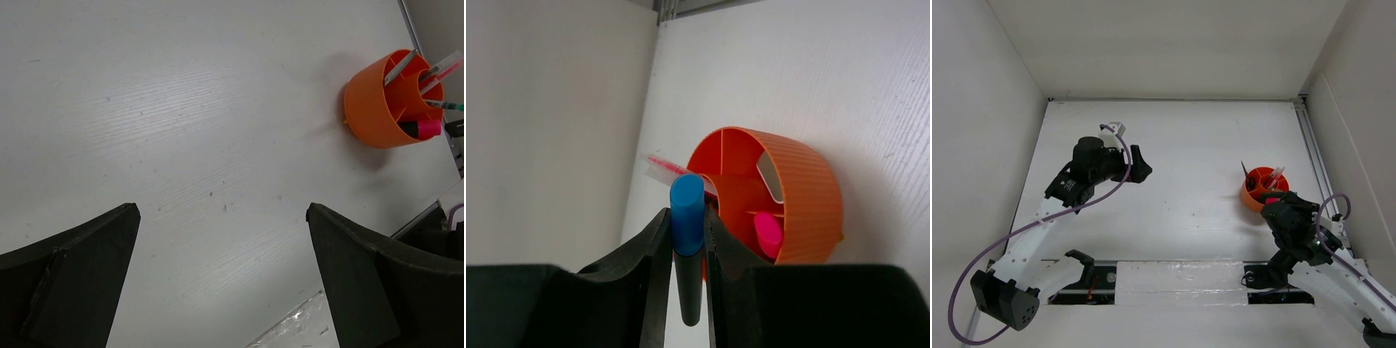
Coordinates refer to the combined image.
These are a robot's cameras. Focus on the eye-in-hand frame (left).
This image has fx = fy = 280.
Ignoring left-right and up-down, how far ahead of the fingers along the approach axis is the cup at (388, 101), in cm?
29.3 cm

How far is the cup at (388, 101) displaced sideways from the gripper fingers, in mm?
253 mm to the right

